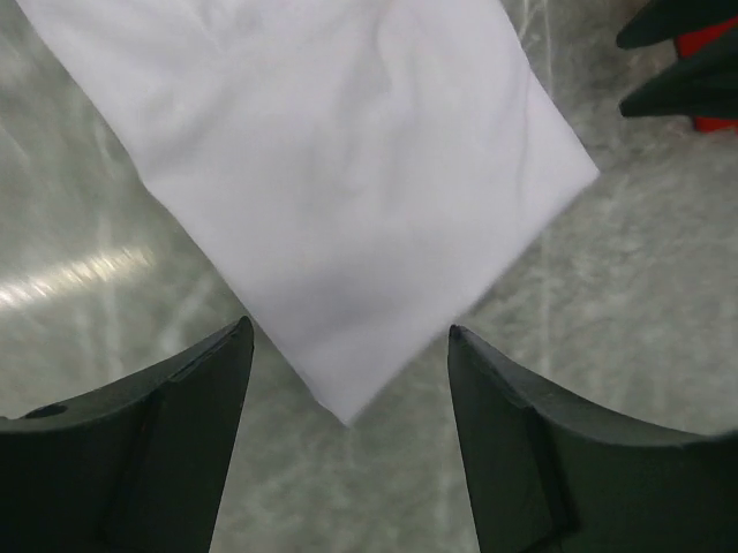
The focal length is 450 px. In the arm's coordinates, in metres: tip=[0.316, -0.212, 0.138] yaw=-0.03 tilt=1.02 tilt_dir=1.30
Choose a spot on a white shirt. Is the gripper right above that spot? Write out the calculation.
White shirt: pixel (346, 173)
Where the gripper would land: (281, 325)
Error right in the image ≈ 0.034 m
Error up in the image ≈ 0.092 m
Image right, in the arm's axes = (cos(yaw), sin(yaw)) = (cos(-0.03), sin(-0.03)) = (1.000, -0.030)
Image up, in the arm's axes = (-sin(yaw), cos(yaw)) = (0.030, 1.000)
Move = error right * image right + error up * image up = 0.034 * (1.000, -0.030) + 0.092 * (0.030, 1.000) = (0.037, 0.091) m
New position = tip + move = (0.316, -0.212) + (0.037, 0.091) = (0.353, -0.121) m
Length of the move = sqrt(0.037^2 + 0.091^2) = 0.098 m
Lined up (within 0.02 m)? 0.098 >= 0.02, so no
